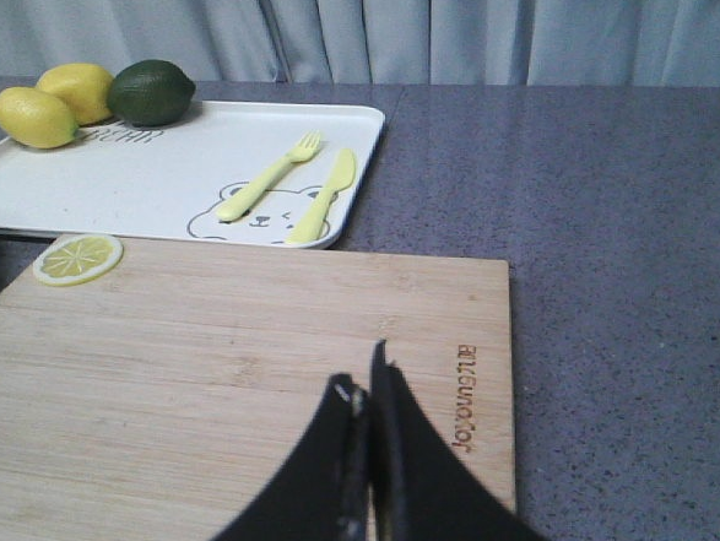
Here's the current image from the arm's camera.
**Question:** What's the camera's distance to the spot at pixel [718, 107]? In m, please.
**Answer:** Approximately 0.618 meters

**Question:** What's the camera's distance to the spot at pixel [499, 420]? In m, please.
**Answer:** Approximately 0.298 meters

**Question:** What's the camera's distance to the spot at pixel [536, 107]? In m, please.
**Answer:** Approximately 0.639 meters

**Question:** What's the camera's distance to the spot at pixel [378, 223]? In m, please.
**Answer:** Approximately 0.473 meters

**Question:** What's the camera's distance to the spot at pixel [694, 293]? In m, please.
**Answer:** Approximately 0.390 meters

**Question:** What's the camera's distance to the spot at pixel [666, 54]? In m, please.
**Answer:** Approximately 0.653 meters

